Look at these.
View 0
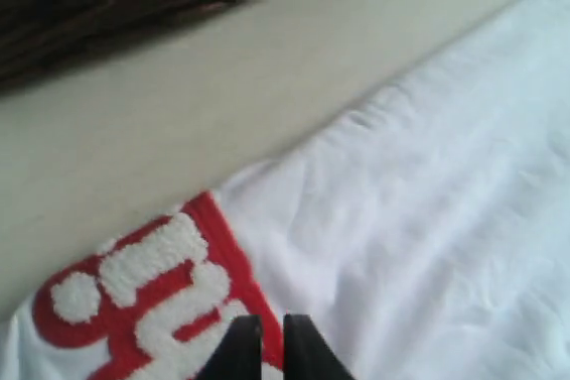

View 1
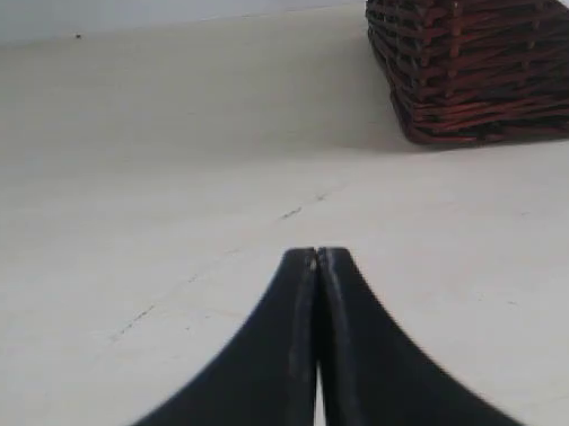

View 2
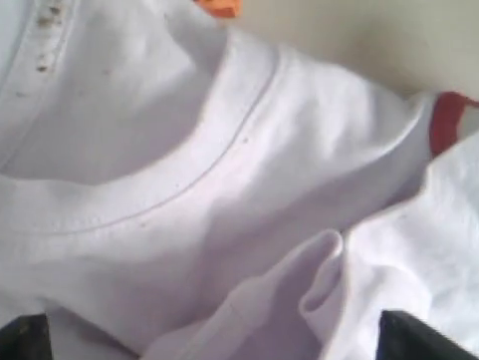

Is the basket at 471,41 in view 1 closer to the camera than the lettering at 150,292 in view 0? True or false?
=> false
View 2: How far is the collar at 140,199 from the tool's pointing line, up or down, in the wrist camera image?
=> 2.8 cm up
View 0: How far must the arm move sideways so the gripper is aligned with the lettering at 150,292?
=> 5.7 cm left
